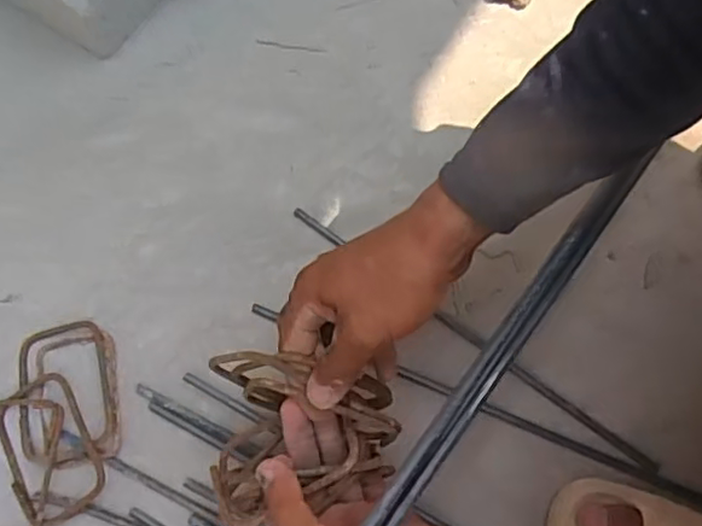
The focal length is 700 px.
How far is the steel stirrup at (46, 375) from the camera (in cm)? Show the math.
Edges: (83, 319), (83, 451)
Physical size ≈ 10.0 cm
Size in the image = 451 - 319 = 132 px
Distance from the camera = focal length × physical size / size in the image = 700 × 10.0 / 132 = 53.0 cm
